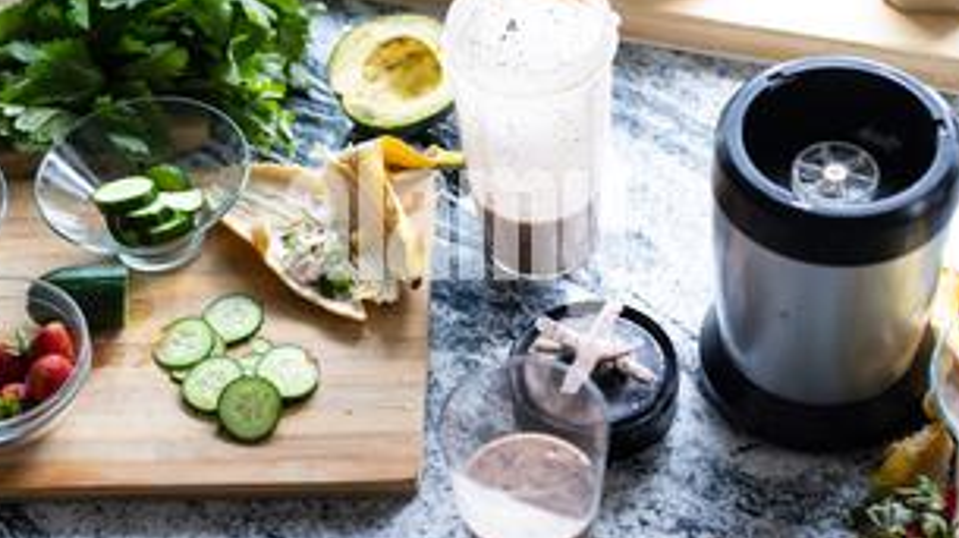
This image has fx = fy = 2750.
In this image, the depth of the glass of chocolate smoothie near 526,482 is roughly 1.33m.
Measured from the camera, the spot at pixel 168,328 is 1.46m away.
The camera is separated from the metal container near 828,250 by 1.29m.
The camera sees the tall glass of white smoothie near 536,111 at a depth of 1.41m.
The camera is separated from the spot at pixel 866,397 by 1.38m.
Relative to the camera, the spot at pixel 297,284 sits at a depth of 1.46m.
